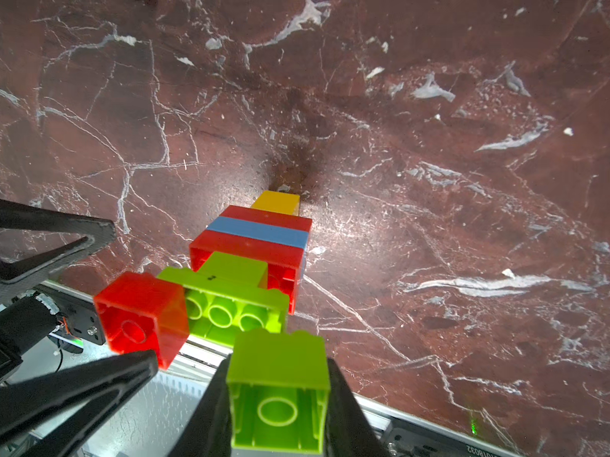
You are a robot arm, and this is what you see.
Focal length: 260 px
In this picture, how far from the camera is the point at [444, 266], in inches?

9.2

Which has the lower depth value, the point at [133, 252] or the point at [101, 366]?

point at [101, 366]

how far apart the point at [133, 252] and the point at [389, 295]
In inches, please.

11.3

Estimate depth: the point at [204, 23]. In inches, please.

7.1

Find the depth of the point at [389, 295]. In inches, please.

10.0

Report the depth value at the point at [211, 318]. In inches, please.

4.6

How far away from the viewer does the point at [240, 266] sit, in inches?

5.1

